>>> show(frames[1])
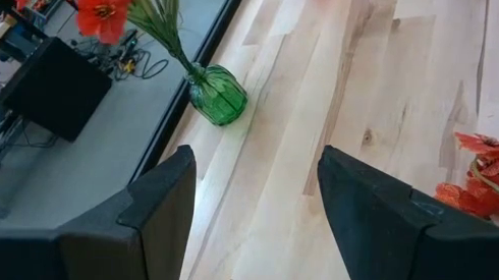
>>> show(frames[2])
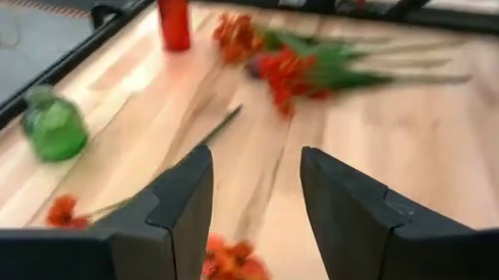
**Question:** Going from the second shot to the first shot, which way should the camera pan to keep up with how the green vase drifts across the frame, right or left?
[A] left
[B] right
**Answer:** [B] right

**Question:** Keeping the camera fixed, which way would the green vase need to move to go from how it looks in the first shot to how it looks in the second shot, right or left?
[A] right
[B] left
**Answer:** [B] left

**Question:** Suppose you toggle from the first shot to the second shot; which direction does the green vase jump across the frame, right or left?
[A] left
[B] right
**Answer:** [A] left

